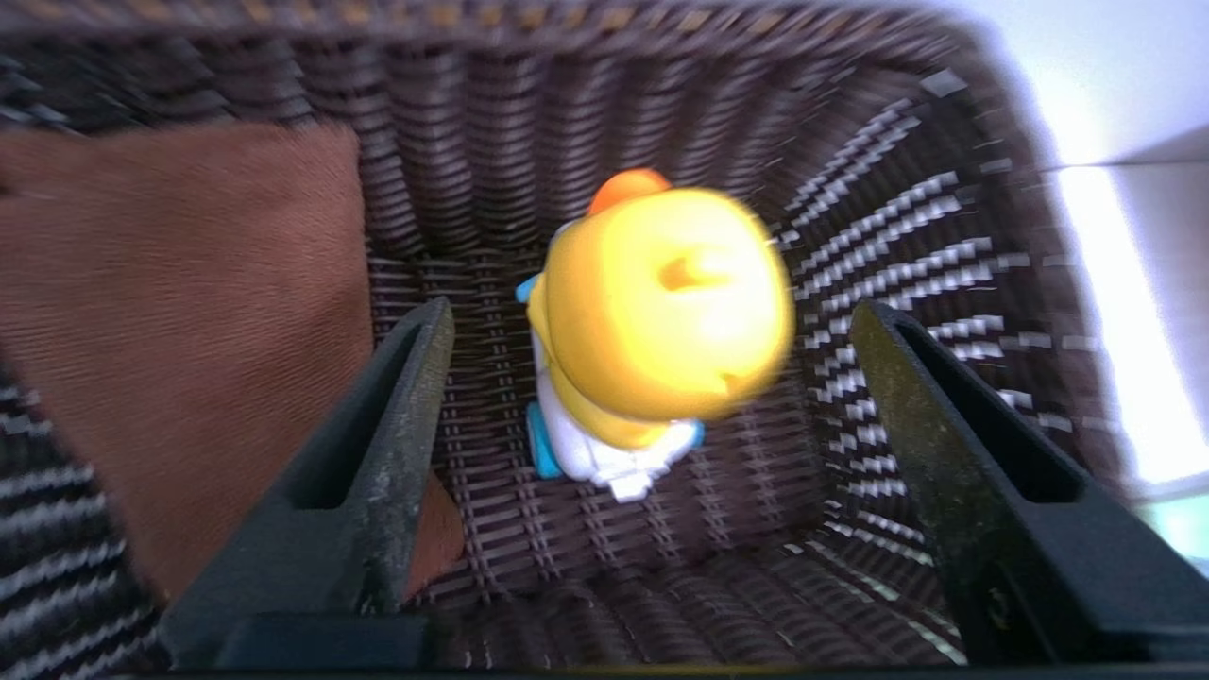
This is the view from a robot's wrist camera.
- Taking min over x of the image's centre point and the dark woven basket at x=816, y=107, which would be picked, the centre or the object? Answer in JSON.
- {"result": "the centre"}
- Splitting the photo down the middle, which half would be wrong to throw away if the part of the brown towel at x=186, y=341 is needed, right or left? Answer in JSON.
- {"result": "left"}
